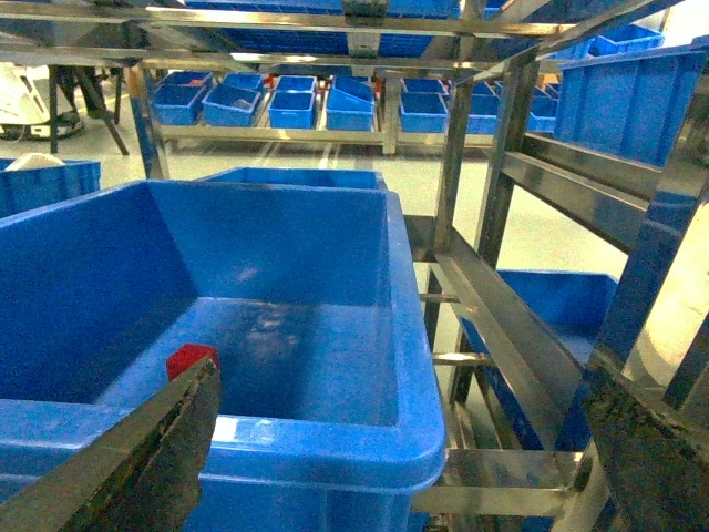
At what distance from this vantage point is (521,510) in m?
0.377

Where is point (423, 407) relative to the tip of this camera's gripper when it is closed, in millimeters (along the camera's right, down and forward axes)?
(14, 29, 74)

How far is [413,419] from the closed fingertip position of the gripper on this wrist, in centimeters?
7.6

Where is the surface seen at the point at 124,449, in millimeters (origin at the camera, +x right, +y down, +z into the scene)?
(-38, 28, 70)

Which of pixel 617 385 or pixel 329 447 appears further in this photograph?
pixel 329 447

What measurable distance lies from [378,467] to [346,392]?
0.316m

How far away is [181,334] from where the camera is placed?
55.5cm

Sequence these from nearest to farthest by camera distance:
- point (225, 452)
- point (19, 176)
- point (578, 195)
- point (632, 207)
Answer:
point (225, 452) < point (632, 207) < point (578, 195) < point (19, 176)

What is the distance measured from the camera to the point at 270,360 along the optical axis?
0.512 m

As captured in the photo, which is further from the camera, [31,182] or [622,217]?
[31,182]

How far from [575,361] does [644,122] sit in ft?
1.536

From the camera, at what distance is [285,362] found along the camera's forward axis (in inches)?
19.99

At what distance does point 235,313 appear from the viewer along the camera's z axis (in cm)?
61.6

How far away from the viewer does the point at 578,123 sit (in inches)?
35.81

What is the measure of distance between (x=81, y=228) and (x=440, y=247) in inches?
29.06

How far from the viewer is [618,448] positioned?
0.088 meters

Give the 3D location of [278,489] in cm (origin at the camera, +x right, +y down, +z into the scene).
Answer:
(-3.5, 8.7, 17.9)

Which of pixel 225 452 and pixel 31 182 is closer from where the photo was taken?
pixel 225 452

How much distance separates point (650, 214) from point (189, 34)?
56.0 centimetres

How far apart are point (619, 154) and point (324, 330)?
1.943ft

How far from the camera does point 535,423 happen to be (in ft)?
1.496

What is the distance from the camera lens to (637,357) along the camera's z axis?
30.5 cm

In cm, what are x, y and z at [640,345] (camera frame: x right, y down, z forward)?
(18.6, 4.7, 30.0)

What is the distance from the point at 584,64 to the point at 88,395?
95.1cm

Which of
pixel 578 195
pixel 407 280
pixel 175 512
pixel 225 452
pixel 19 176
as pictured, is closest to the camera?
pixel 175 512

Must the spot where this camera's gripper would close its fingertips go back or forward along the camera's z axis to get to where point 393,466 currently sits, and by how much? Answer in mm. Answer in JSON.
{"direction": "forward", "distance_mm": 49}

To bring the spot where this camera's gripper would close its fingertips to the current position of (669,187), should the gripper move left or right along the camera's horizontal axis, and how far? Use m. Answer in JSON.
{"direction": "right", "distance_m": 0.172}
